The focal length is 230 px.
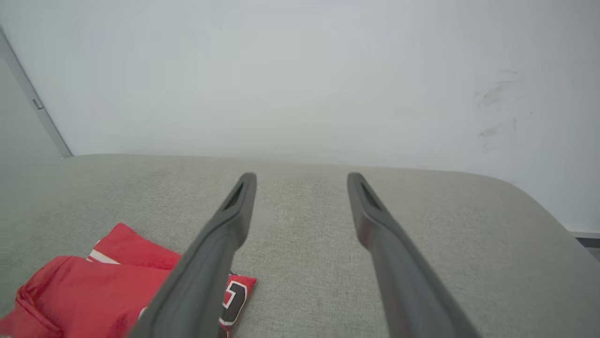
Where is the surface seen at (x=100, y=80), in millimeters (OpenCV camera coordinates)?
(-621, -266, 689)

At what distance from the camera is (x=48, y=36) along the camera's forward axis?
64.5cm

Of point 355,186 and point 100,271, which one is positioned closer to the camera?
point 355,186

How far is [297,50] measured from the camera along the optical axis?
0.55 metres

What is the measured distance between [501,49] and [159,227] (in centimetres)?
73.4

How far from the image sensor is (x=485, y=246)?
283mm

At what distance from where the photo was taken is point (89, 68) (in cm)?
67.4

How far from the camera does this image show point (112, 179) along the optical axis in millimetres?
455

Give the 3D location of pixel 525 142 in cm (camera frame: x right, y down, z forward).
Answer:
(56.5, -5.8, 54.8)

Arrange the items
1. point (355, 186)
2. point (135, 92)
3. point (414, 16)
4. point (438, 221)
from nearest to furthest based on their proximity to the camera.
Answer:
point (355, 186) → point (438, 221) → point (414, 16) → point (135, 92)

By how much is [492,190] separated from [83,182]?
78.5 cm

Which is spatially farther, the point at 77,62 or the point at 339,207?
the point at 77,62

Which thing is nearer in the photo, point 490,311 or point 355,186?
point 355,186

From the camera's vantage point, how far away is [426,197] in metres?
0.37

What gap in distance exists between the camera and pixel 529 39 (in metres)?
0.45

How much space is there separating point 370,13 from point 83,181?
697 millimetres

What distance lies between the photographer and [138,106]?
708 millimetres

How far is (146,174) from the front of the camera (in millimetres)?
466

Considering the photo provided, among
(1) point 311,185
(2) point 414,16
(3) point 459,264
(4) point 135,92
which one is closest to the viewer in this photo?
(3) point 459,264

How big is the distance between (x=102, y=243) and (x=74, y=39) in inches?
28.28

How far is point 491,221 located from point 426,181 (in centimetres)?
11.6

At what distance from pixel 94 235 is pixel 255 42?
0.50 m

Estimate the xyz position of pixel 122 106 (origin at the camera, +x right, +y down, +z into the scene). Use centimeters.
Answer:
(-57.0, -19.3, 72.1)
